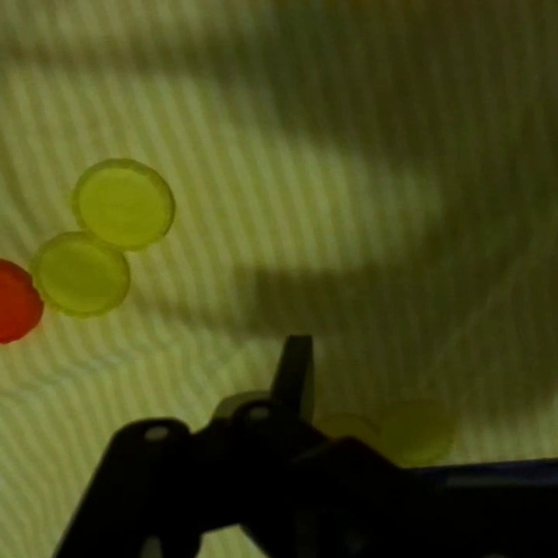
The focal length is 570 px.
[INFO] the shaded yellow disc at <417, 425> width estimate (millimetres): 32
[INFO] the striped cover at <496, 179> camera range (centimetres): 20.2
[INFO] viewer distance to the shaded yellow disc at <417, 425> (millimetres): 242
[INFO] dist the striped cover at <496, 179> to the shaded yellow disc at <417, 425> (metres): 0.108
